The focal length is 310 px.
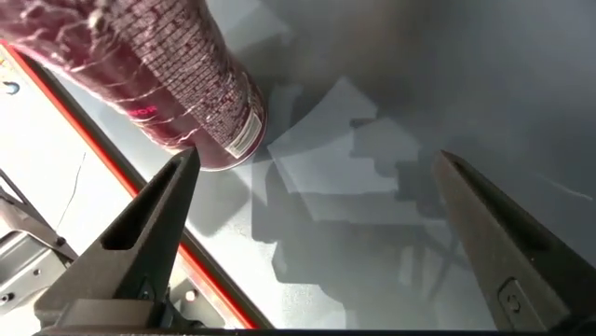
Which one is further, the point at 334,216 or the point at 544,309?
the point at 334,216

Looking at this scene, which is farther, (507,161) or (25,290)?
(25,290)

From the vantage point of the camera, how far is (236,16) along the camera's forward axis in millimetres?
231

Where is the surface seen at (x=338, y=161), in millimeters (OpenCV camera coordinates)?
(28, -4, 206)

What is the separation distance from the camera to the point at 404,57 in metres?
0.218

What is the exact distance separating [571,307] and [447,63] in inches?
7.58

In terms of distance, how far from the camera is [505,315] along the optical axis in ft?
0.262

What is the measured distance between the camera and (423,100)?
0.695 feet

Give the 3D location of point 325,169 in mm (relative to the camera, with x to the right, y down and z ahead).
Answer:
(19, 2, 206)

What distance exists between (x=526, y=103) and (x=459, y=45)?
0.199 ft

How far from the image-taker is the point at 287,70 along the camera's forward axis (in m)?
0.221

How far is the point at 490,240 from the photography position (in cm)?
8.5

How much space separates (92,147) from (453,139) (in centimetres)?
25.0

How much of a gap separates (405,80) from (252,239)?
15.3 centimetres

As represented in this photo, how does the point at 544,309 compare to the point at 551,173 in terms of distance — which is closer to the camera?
the point at 544,309

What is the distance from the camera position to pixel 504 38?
216mm

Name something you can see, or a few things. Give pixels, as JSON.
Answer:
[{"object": "can", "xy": [177, 84]}]

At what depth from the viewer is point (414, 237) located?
19.4cm
